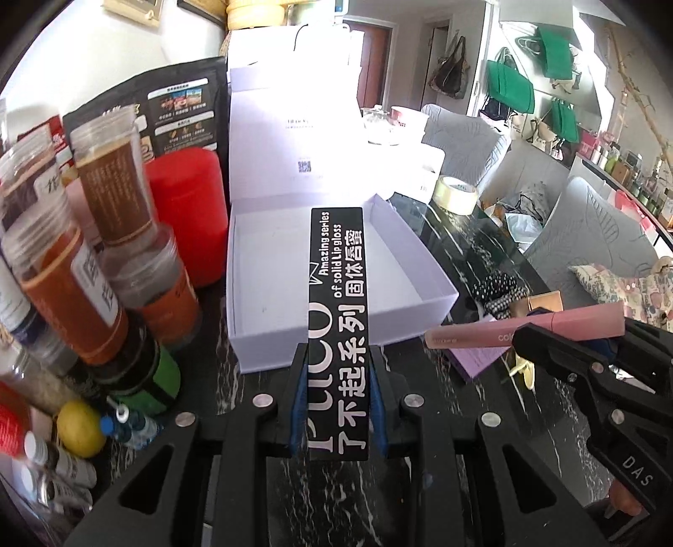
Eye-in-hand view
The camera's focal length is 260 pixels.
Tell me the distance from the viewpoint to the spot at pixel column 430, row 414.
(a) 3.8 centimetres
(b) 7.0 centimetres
(b)
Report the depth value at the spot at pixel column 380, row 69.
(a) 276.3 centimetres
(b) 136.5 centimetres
(a)
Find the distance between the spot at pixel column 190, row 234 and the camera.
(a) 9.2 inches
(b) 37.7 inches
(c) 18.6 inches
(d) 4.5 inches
(a)
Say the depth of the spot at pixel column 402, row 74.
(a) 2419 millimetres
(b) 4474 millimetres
(a)
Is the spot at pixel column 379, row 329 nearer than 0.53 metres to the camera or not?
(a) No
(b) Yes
(b)
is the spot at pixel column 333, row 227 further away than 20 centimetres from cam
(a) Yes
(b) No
(b)
